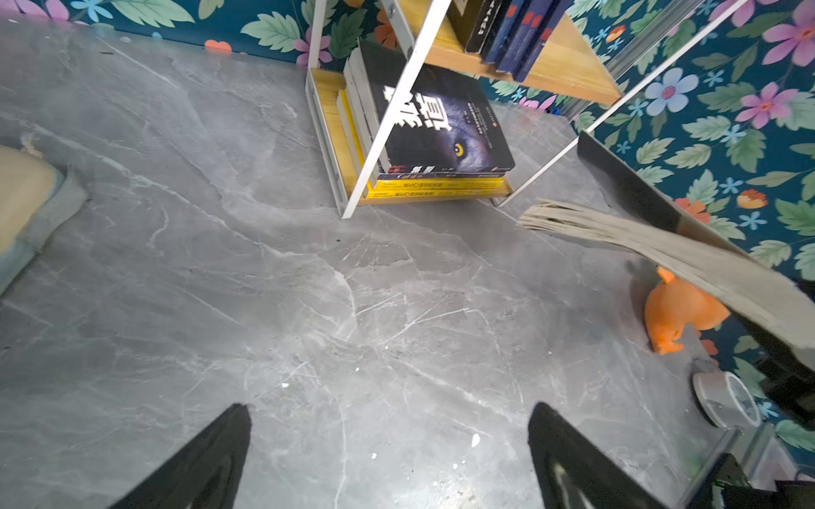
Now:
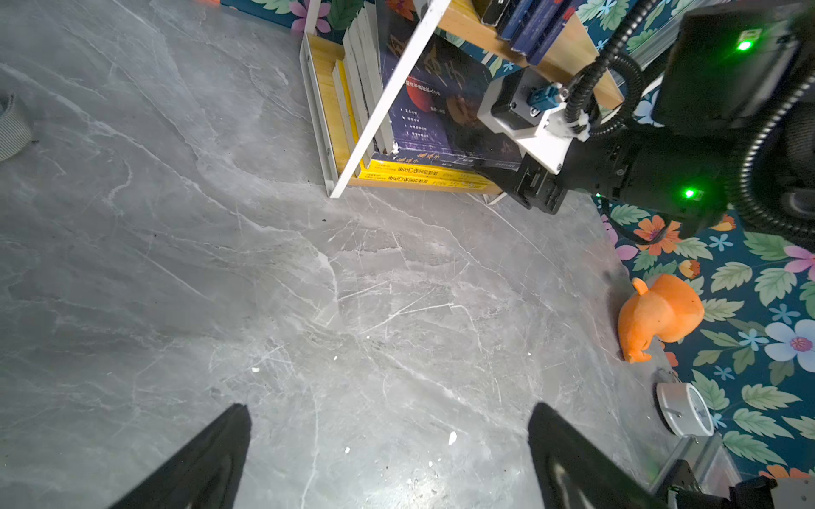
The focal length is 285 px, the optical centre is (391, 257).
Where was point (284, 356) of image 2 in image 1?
[310, 370]
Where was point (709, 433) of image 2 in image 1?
[756, 423]
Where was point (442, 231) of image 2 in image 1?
[452, 239]
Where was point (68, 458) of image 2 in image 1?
[133, 472]
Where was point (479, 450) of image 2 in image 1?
[503, 451]
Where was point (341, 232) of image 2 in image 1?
[354, 249]
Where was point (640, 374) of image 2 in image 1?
[674, 365]
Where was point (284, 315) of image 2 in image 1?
[307, 333]
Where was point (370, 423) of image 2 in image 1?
[394, 429]
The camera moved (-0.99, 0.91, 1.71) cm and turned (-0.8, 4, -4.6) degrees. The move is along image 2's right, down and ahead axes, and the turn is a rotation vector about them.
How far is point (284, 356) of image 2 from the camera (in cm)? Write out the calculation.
Same point in image 1: (310, 370)
Lens distortion: small
Without the rotation = (310, 370) rotated by (0.8, -4, 4.6) degrees = (280, 360)
Disparity in x = 280 − 284 = -4 px, too small to triangulate
Estimated depth ≈ 25.3 cm
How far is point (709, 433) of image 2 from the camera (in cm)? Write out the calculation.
Same point in image 1: (756, 423)
Lens distortion: small, but non-square pixels can throw off triangulation
Estimated depth ≈ 49.0 cm
